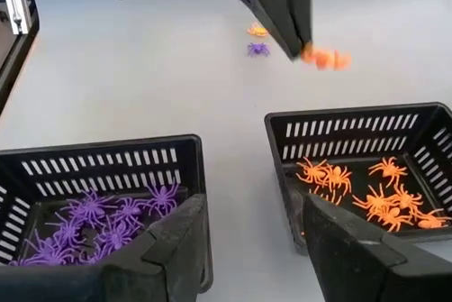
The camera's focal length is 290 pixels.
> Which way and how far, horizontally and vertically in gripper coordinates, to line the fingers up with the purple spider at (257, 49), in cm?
Go 2.9 cm right and 6.0 cm up.
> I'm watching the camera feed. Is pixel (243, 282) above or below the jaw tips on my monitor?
In the picture, pixel (243, 282) is below the jaw tips.
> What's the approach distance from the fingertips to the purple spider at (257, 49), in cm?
The purple spider at (257, 49): 32.2 cm.
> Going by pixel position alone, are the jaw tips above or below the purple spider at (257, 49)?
The jaw tips appear below the purple spider at (257, 49) in the image.
